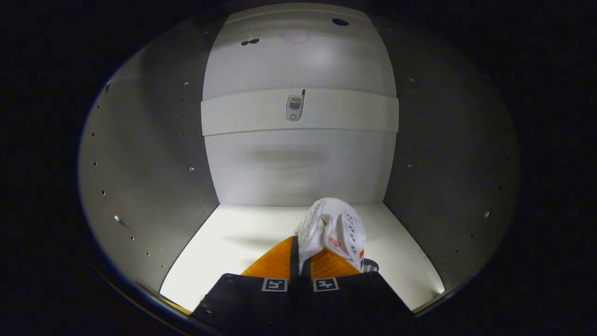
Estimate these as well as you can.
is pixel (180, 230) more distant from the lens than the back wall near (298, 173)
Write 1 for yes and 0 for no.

0

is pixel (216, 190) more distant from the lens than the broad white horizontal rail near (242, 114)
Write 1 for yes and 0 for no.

1

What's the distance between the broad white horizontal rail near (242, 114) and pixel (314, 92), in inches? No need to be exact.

Best guess: 4 in.

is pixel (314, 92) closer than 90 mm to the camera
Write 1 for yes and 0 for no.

0

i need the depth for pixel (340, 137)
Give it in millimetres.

I'd say 216 mm.

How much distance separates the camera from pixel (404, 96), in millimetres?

Roughly 164 mm from the viewpoint.

